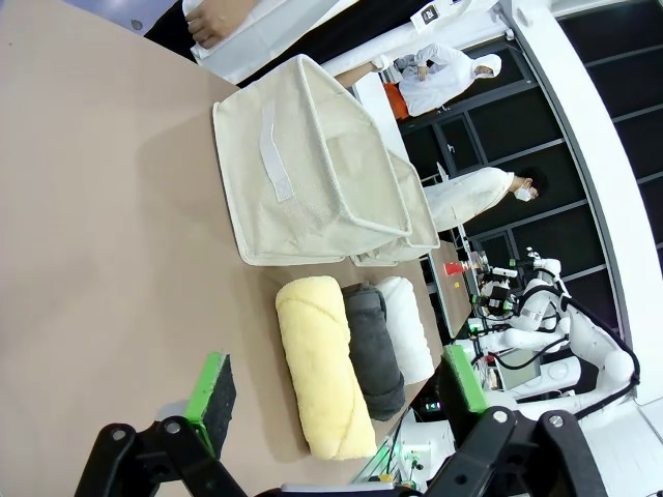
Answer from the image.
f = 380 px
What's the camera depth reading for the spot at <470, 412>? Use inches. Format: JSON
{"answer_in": 4.0}
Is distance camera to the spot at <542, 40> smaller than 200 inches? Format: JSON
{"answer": true}
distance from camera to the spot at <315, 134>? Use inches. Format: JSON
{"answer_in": 14.8}
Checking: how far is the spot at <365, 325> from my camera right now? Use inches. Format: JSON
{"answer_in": 20.9}
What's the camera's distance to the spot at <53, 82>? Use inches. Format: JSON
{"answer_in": 9.3}
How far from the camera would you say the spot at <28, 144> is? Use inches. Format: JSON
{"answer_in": 8.3}
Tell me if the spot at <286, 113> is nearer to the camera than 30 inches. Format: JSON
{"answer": true}
